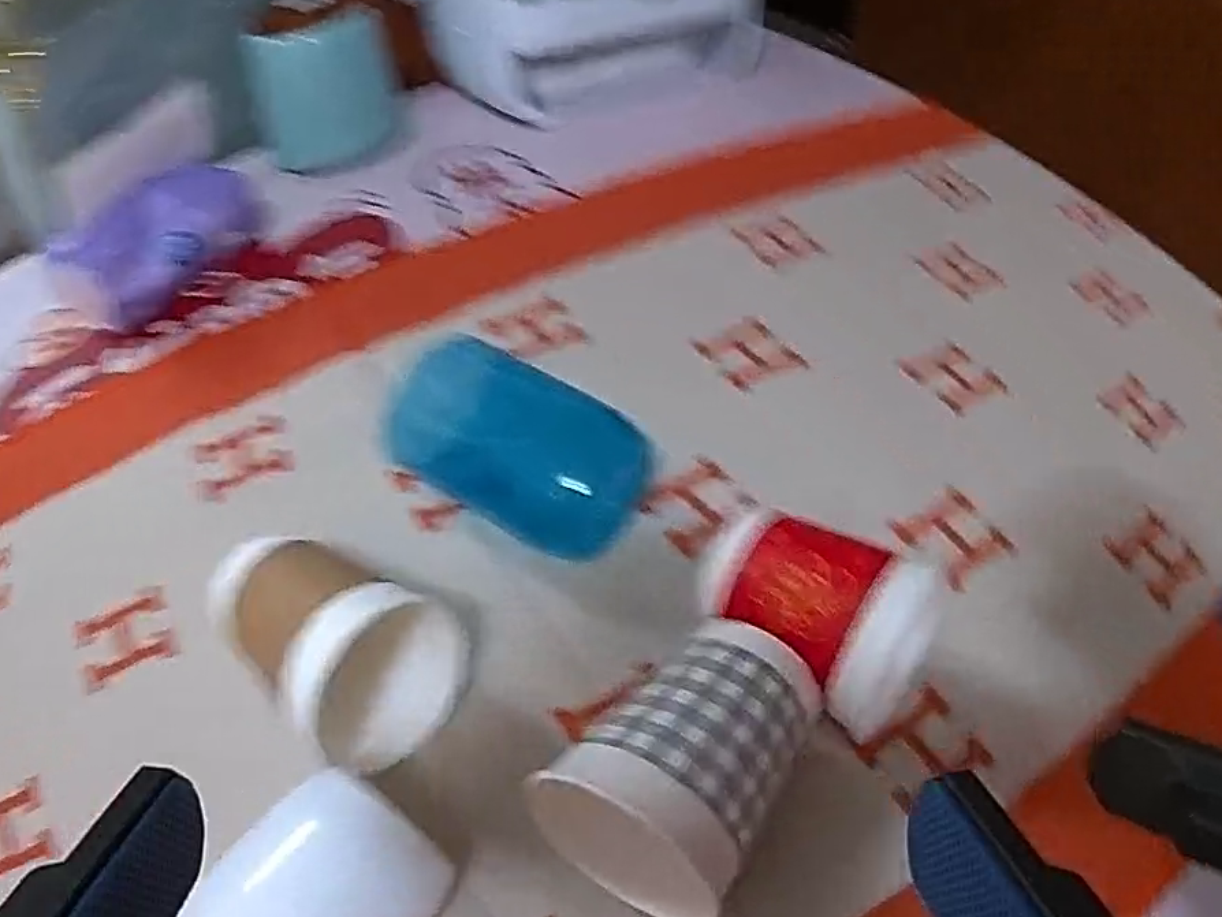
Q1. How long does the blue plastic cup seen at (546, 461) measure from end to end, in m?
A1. around 0.113 meters

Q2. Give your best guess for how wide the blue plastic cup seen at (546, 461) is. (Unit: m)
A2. around 0.065 meters

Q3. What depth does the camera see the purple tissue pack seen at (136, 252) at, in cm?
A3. around 48.4 centimeters

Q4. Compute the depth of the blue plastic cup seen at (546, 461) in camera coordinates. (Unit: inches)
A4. around 13.2 inches

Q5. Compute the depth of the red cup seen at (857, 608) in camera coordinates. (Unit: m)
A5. around 0.266 meters

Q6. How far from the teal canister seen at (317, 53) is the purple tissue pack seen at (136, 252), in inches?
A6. around 7.9 inches

